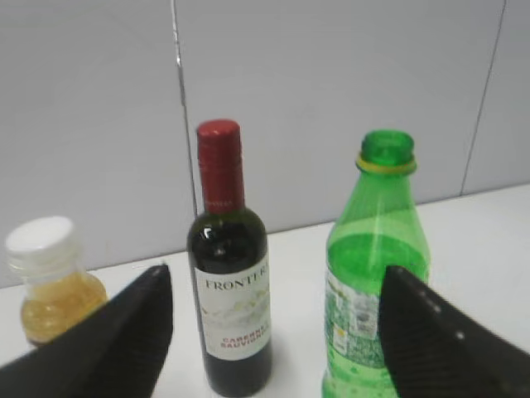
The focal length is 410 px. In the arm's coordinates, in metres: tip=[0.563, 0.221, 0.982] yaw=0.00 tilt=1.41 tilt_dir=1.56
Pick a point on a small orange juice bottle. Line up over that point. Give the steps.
Small orange juice bottle: pixel (63, 294)
Where the gripper would land: below the image
Error right in the image ≈ -0.129 m
Error up in the image ≈ 0.108 m
Image right, in the arm's axes = (cos(yaw), sin(yaw)) = (cos(0.00), sin(0.00)) = (1.000, 0.000)
Image up, in the arm's axes = (-sin(yaw), cos(yaw)) = (0.000, 1.000)
Move = error right × image right + error up × image up = -0.129 × (1.000, 0.000) + 0.108 × (0.000, 1.000) = (-0.129, 0.108) m
Goal = tip + move = (0.563, 0.221) + (-0.129, 0.108) = (0.434, 0.329) m
Distance to move = √((-0.129)² + 0.108²) = 0.168 m
Lined up before moving (within 0.02 m)? 0.168 ≥ 0.02, so no
